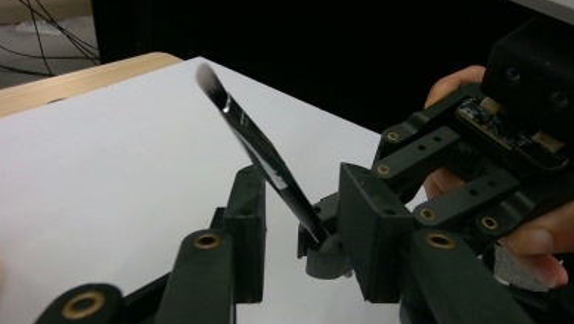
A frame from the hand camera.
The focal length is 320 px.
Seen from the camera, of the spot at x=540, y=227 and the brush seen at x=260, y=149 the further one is the spot at x=540, y=227.
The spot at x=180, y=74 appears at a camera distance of 0.512 metres.
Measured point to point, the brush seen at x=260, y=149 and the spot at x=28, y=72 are 2.015 metres apart.
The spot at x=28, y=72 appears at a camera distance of 1.557 metres.
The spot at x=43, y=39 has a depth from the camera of 1.856 metres.
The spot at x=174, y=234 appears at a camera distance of 0.268 metres.
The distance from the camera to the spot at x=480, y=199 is 0.128 metres.
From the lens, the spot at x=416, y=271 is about 0.066 metres away.
